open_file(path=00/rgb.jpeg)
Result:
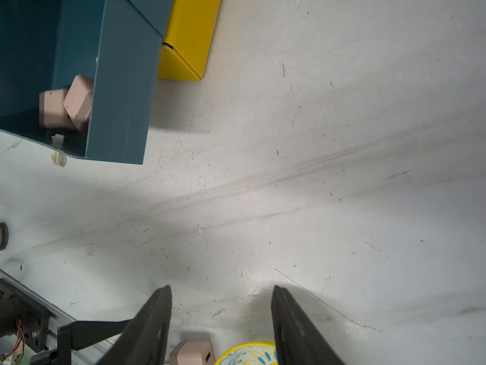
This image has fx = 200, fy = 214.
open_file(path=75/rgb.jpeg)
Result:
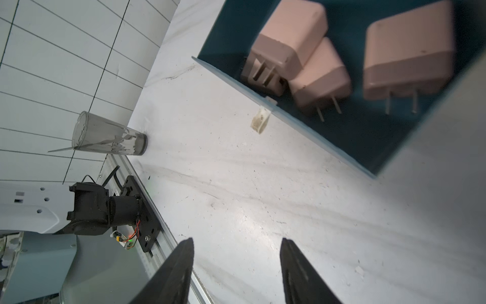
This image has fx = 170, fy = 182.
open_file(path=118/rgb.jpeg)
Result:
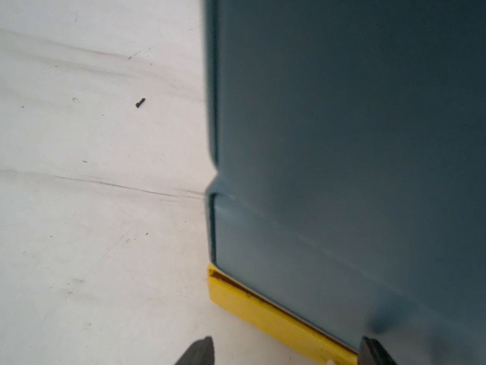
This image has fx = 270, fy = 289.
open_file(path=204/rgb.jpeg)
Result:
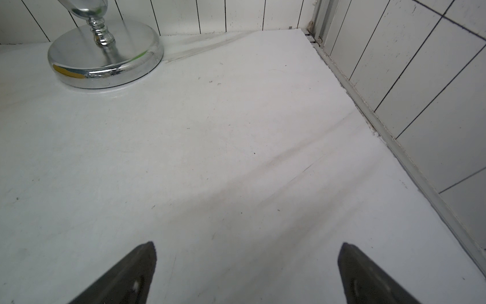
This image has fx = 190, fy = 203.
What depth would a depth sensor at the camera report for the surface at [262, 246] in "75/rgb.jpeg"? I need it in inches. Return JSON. {"result_in": 9.5}
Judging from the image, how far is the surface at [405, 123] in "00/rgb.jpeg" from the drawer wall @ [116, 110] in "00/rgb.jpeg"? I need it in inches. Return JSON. {"result_in": 9.9}
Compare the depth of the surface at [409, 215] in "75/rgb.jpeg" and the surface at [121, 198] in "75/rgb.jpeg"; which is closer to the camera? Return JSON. {"result": "surface at [409, 215] in \"75/rgb.jpeg\""}
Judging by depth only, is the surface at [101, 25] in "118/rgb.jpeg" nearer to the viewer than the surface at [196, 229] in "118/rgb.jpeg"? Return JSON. {"result": false}
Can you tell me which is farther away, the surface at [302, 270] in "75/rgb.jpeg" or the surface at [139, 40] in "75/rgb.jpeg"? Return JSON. {"result": "surface at [139, 40] in \"75/rgb.jpeg\""}
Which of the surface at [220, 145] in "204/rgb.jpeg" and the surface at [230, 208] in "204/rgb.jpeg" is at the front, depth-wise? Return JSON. {"result": "surface at [230, 208] in \"204/rgb.jpeg\""}
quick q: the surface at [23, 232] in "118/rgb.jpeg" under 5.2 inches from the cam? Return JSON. {"result": false}
